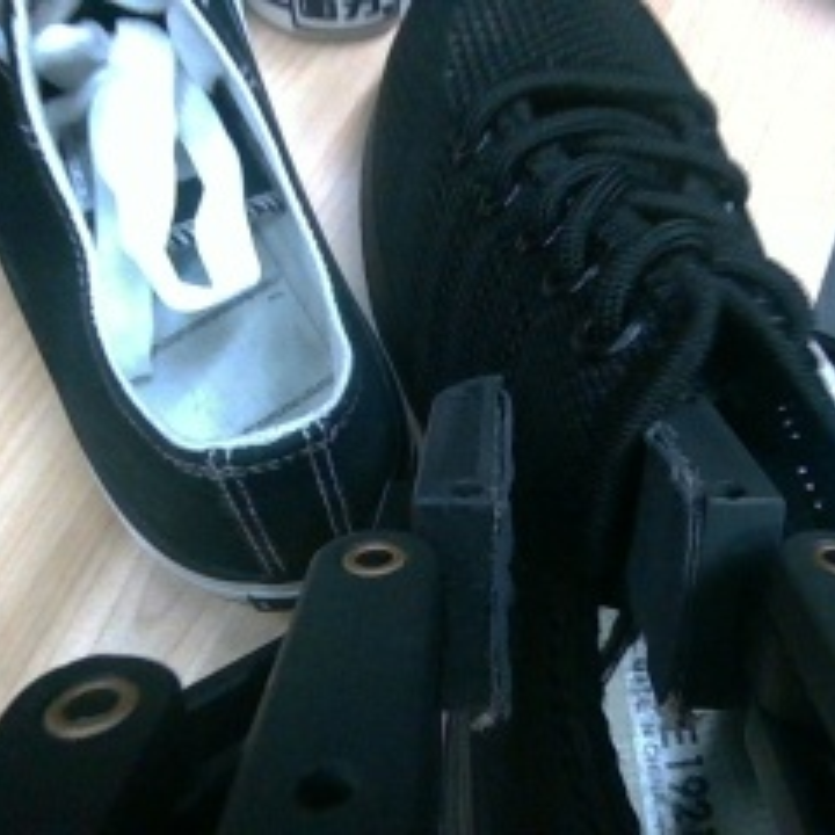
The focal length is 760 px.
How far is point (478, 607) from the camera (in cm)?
8.1
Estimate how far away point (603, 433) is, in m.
0.097
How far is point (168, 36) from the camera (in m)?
0.157
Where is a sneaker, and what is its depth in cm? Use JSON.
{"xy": [92, 102], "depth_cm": 15.6}
